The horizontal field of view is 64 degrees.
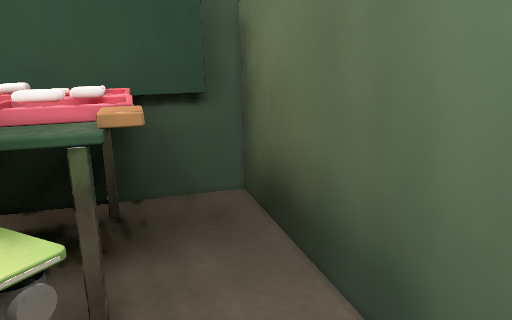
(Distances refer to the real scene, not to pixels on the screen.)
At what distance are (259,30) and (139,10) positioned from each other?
2.365ft

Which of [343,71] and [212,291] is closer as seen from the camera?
[343,71]

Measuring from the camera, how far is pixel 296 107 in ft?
6.245

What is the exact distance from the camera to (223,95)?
281.0cm

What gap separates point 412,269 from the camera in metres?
1.173

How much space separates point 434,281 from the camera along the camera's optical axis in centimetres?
108.7

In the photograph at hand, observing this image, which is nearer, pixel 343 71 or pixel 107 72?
pixel 343 71

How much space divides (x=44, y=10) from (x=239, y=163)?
1525mm

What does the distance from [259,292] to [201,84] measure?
4.701 feet

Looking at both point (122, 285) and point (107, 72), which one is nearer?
point (122, 285)

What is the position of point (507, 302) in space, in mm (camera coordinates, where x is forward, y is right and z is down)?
(870, 538, 305)

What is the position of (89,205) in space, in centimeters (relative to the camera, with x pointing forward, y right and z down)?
(125.0, -51.2, 14.0)

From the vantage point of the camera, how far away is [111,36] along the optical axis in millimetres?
2381

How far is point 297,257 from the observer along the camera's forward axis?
6.353 feet

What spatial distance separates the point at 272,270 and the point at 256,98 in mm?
1114

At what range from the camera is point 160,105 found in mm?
2703

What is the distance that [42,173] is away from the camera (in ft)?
8.484

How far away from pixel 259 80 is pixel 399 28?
4.406ft

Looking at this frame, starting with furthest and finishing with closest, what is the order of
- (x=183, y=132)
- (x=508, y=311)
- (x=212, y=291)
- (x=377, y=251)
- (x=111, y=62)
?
(x=183, y=132) > (x=111, y=62) > (x=212, y=291) > (x=377, y=251) > (x=508, y=311)

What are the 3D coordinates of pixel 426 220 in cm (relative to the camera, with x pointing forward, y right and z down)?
(109.6, 45.9, 16.3)

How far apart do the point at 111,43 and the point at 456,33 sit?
78.50 inches

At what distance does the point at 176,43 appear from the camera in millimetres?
2494

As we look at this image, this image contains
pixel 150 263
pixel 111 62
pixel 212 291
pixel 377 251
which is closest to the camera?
pixel 377 251
